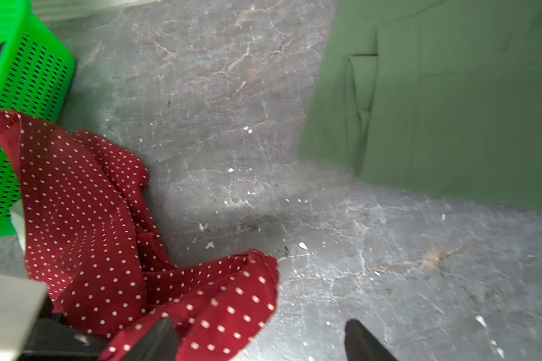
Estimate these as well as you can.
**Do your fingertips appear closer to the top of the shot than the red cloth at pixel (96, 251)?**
No.

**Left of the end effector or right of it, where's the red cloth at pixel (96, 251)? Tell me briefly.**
Hmm, left.

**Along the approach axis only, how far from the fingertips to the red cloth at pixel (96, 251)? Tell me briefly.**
Approximately 4.7 inches.

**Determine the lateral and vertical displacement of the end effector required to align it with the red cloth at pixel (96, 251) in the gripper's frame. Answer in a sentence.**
You'd move 6.5 inches to the left and 2.3 inches down.

